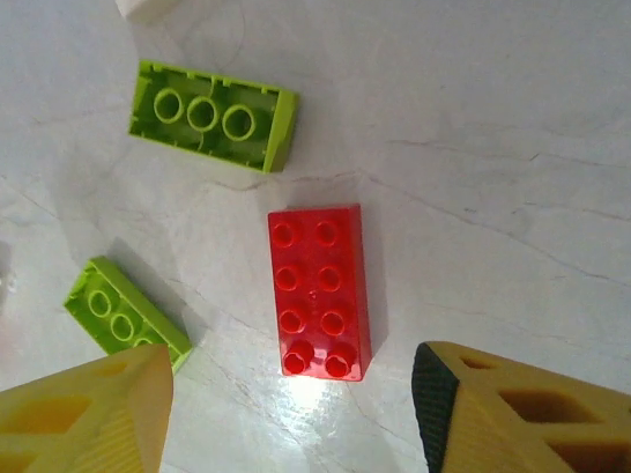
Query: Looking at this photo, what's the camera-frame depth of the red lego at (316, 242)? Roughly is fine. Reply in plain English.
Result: The camera is separated from the red lego at (316, 242) by 16 cm.
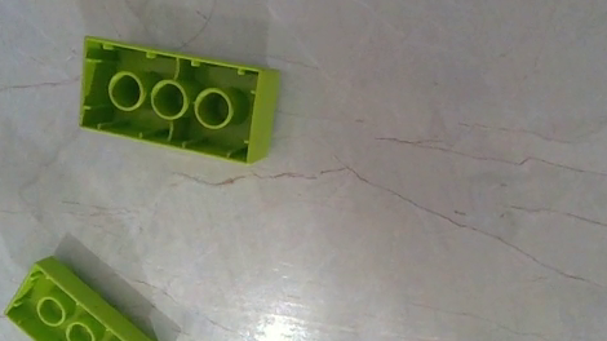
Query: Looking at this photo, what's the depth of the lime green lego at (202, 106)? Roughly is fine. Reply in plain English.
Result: The camera is separated from the lime green lego at (202, 106) by 17 cm.
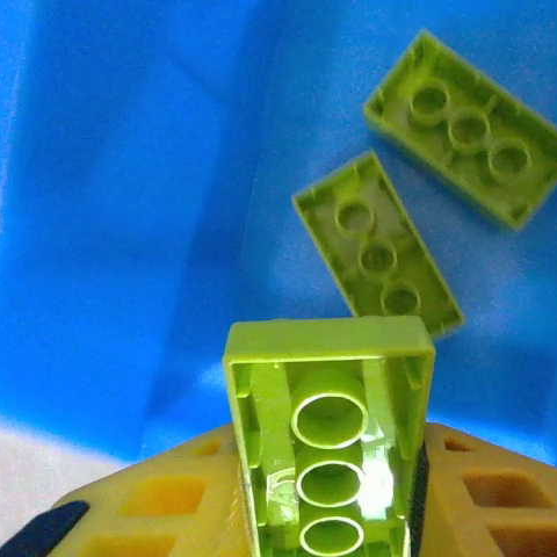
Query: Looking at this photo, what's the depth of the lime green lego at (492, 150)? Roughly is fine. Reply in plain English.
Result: The camera is separated from the lime green lego at (492, 150) by 15 cm.
